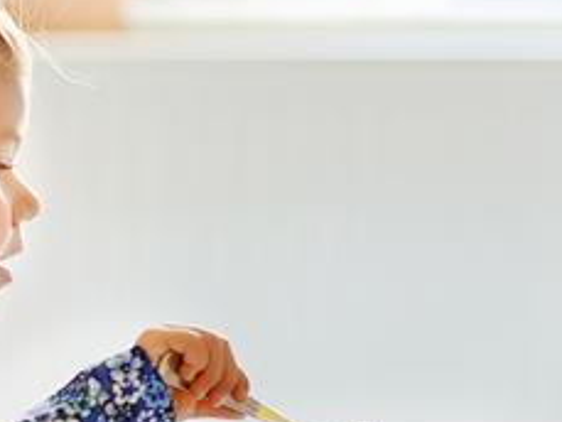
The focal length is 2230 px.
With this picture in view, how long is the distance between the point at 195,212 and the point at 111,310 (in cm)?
17

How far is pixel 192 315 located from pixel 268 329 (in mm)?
102

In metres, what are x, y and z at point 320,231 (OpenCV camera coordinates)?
(0.05, 0.03, 2.89)

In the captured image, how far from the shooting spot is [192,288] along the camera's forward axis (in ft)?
9.38

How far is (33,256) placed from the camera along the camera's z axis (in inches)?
110

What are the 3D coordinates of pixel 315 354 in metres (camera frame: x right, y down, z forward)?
(0.04, 0.19, 2.91)

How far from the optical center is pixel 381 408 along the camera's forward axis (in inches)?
116

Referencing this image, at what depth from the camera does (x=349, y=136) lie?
2.88 m

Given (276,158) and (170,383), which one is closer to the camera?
(170,383)

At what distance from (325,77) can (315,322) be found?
12.6 inches

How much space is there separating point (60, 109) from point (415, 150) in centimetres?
47

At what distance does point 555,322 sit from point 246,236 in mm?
436

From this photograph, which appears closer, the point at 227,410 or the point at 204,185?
the point at 227,410

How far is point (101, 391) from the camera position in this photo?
1234 mm

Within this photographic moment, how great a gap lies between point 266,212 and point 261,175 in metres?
0.05

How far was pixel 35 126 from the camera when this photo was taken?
9.18ft

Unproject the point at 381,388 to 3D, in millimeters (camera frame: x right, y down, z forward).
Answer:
(133, 235, 2932)

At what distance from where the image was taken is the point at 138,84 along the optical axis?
9.23 feet

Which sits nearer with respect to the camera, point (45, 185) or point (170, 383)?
point (170, 383)

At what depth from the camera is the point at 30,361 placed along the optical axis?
2800 millimetres

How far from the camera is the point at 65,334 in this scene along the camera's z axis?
2812mm
